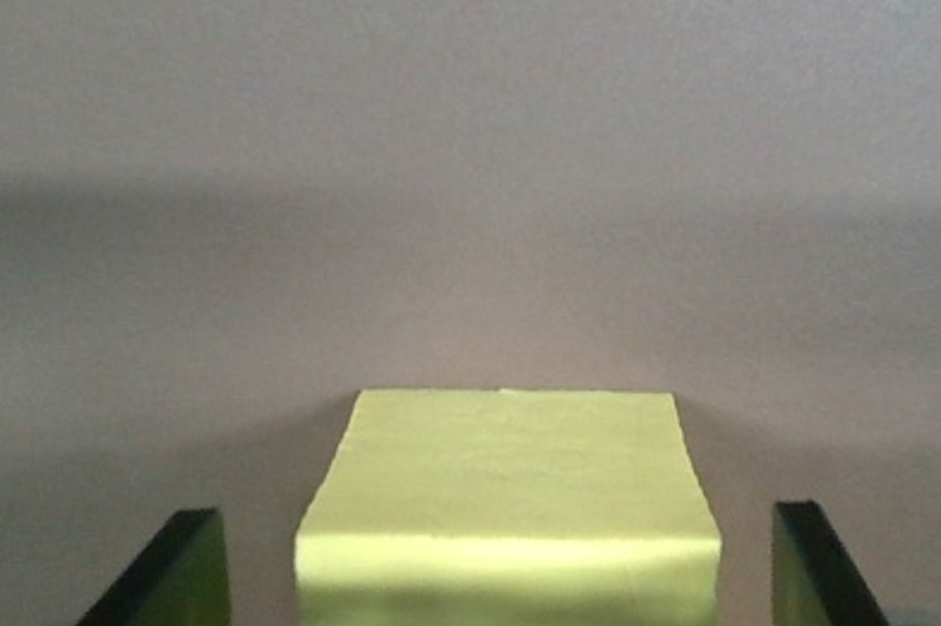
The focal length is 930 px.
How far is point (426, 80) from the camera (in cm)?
18.3
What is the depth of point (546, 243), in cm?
18.8
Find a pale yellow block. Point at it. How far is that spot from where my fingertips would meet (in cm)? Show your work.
Where the fingertips would meet: pixel (503, 516), depth ≈ 16.4 cm
Pale yellow block: pixel (507, 552), depth ≈ 13.4 cm
Ahead = object depth - fingertip depth = 13.4 - 16.4 = -3.0 cm
Right of the fingertips ≈ 0.3 cm
Down from the fingertips ≈ -0.5 cm
Distance = √(ahead² + right² + down²) = √((-3.0)² + 0.3² + (-0.5)²) = 3.1 cm
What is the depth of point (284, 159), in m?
0.184
